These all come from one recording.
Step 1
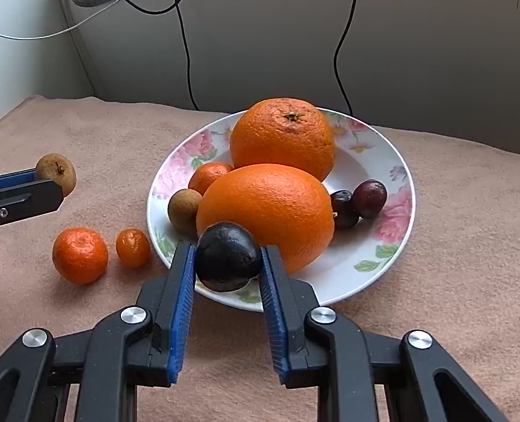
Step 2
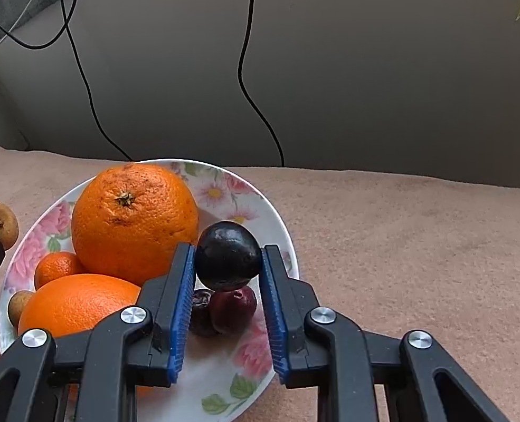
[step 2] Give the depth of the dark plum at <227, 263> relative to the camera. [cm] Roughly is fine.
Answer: 11 cm.
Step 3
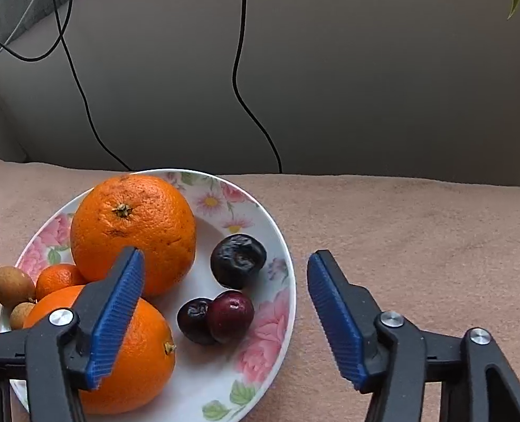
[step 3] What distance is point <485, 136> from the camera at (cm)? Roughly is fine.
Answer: 32 cm.
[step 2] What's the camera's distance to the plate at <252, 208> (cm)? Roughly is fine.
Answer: 18 cm.
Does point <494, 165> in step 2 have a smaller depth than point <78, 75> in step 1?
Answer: Yes.
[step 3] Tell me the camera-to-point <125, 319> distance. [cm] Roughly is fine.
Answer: 9 cm.
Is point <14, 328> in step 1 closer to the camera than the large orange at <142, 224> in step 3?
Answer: No.
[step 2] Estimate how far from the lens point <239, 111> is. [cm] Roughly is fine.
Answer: 36 cm.
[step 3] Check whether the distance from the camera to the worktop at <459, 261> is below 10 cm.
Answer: No.
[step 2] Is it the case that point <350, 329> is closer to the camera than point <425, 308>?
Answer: Yes.
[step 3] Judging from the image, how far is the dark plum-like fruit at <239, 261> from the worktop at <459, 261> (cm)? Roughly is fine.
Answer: 14 cm.
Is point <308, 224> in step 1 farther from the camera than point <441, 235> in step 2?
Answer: No.
